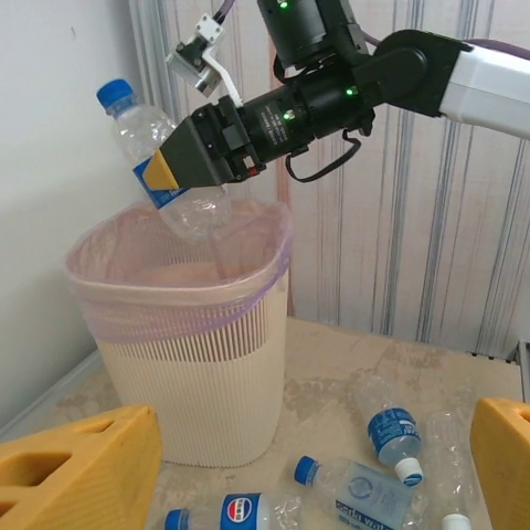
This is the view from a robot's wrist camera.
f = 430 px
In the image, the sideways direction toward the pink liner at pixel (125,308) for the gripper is left.
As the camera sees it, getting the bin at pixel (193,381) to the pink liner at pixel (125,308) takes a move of 5.5 centimeters left, 9.0 centimeters up and 5.7 centimeters back.
